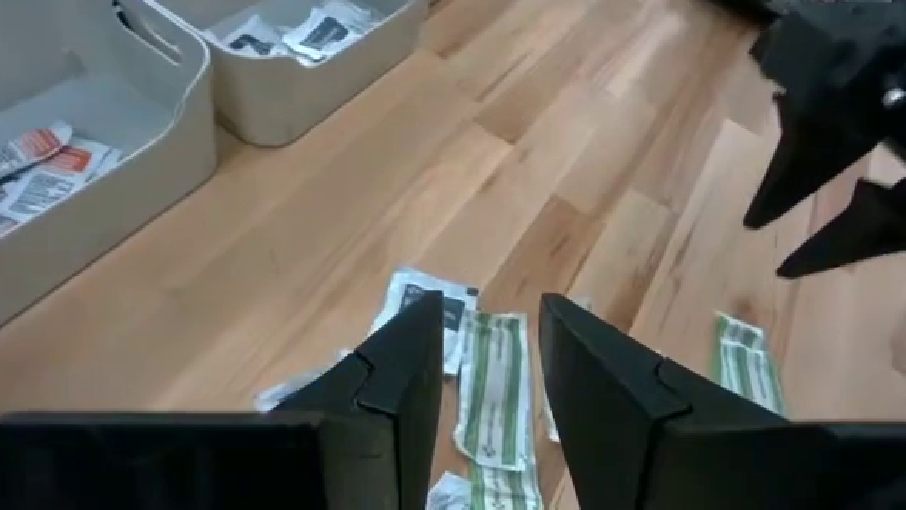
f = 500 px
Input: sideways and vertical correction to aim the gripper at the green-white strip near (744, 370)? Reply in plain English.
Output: Needs 0.173 m right and 0.127 m down to point at the green-white strip near (744, 370).
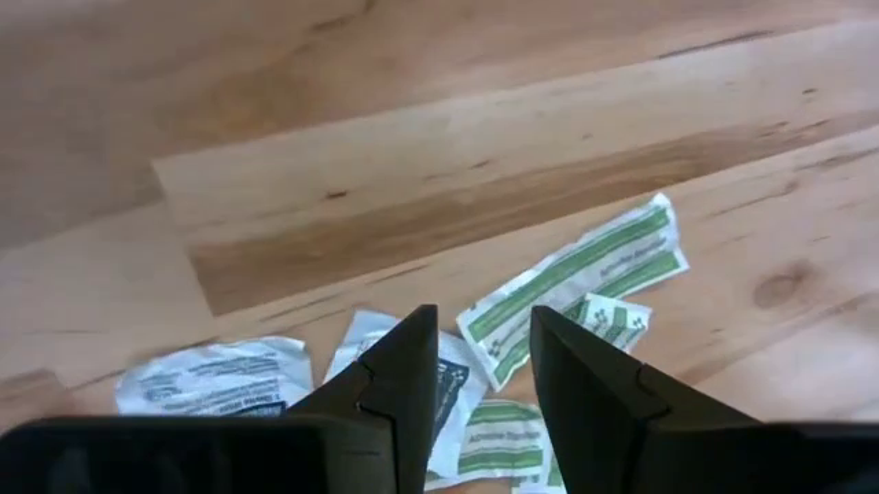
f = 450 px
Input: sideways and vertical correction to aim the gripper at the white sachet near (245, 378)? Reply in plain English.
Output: Needs 0.066 m left and 0.022 m down to point at the white sachet near (245, 378).
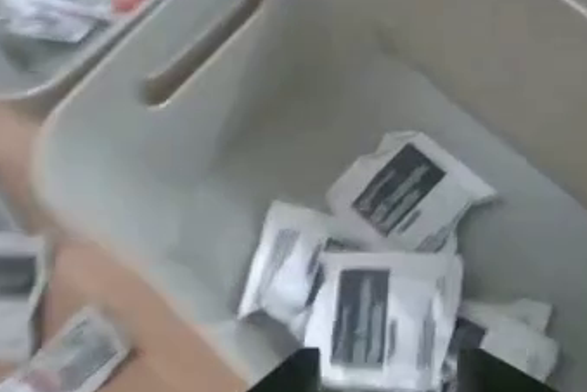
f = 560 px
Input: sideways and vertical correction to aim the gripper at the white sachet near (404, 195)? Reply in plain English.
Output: Needs 0.014 m right and 0.007 m up to point at the white sachet near (404, 195).
